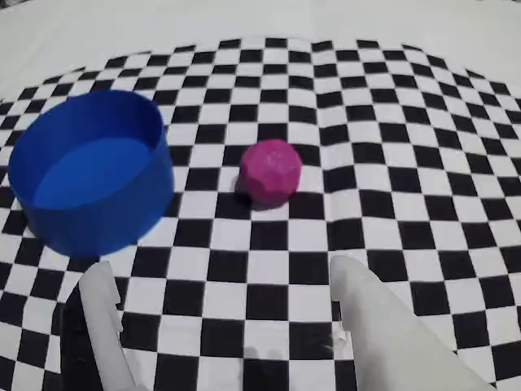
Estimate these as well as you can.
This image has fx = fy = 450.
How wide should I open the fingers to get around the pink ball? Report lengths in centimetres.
Roughly 3.0 centimetres
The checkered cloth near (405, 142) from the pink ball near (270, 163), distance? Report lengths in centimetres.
Roughly 10.2 centimetres
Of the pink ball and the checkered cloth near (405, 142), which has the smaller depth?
The pink ball
